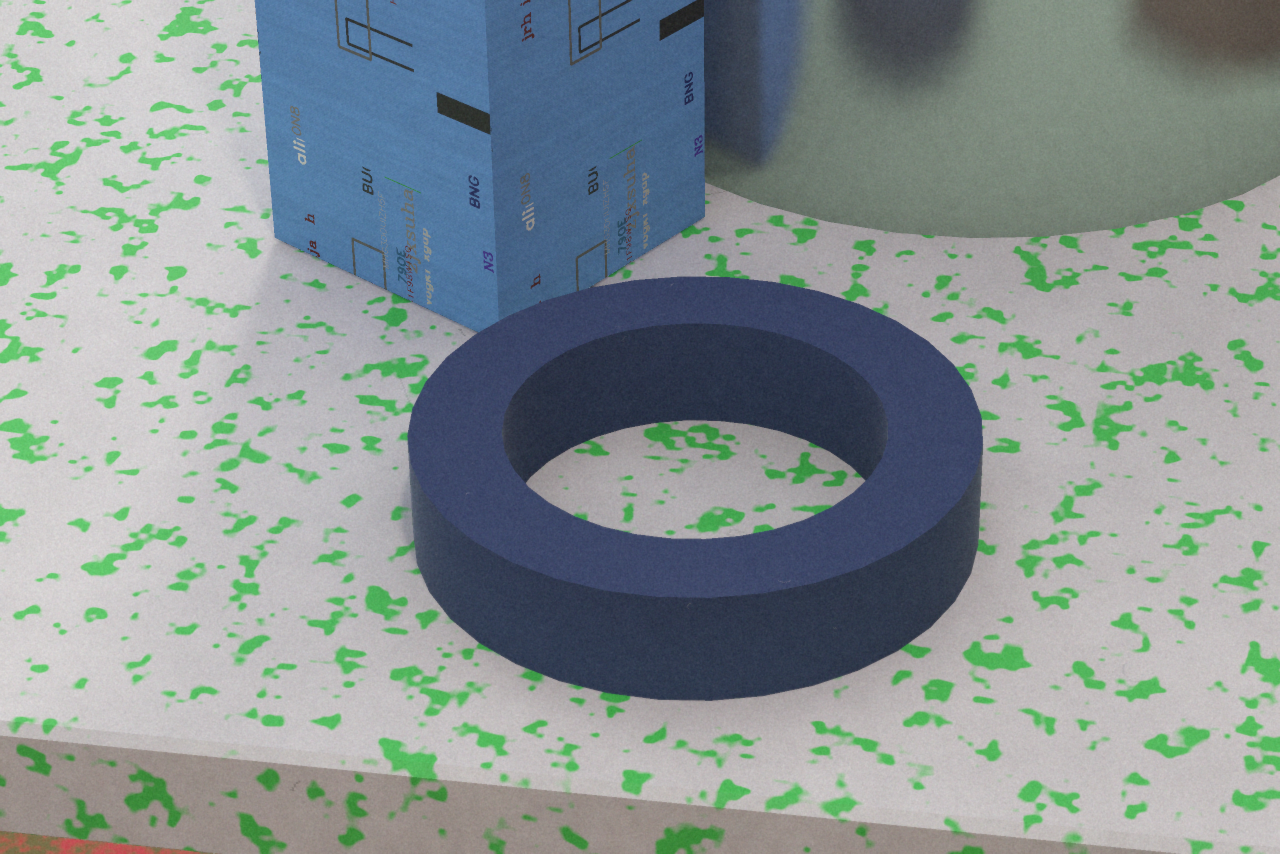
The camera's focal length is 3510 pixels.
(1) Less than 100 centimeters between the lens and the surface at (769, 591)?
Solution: yep
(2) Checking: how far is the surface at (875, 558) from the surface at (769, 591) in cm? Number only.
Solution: 2.2
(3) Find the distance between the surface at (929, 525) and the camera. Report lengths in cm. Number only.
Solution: 66.1
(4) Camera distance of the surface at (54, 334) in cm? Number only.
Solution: 76.7
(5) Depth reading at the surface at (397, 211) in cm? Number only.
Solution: 76.4
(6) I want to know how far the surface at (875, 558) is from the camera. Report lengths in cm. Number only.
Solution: 65.3
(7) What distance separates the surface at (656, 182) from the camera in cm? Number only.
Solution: 78.4
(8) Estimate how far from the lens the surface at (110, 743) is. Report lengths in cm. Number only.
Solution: 65.1
